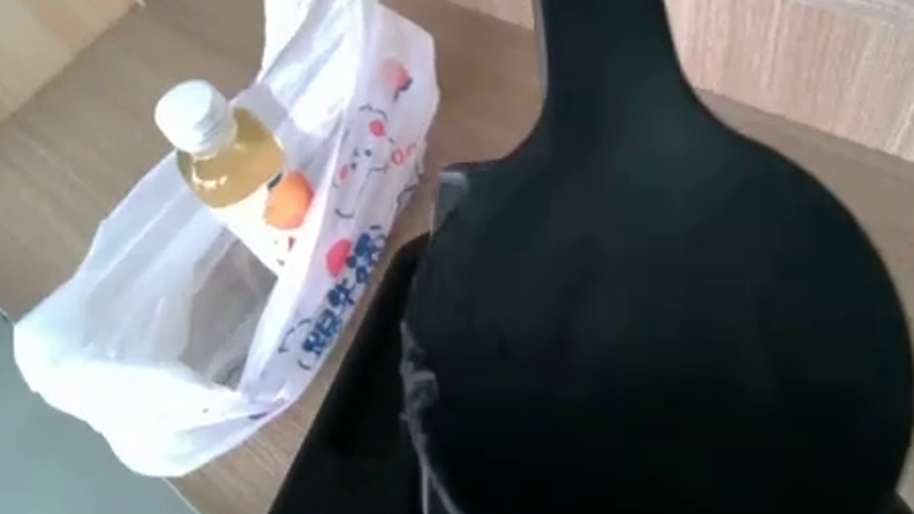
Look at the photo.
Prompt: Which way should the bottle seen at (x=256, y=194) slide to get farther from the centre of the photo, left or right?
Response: left

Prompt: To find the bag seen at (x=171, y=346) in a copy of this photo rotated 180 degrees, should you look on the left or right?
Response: right

